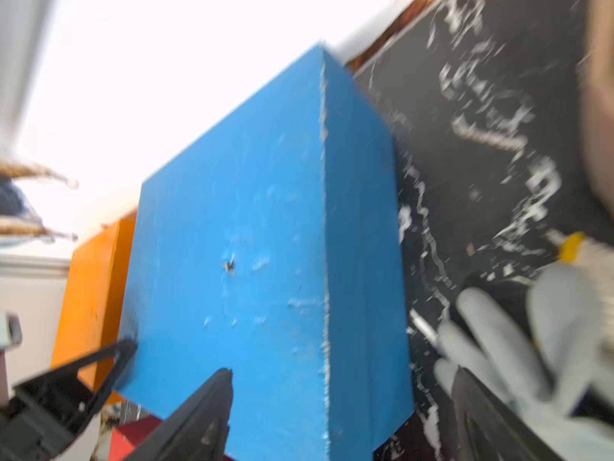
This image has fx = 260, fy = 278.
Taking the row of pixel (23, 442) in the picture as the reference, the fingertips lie above it.
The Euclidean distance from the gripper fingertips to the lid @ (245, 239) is 125 millimetres.
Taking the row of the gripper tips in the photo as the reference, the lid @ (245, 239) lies above it.
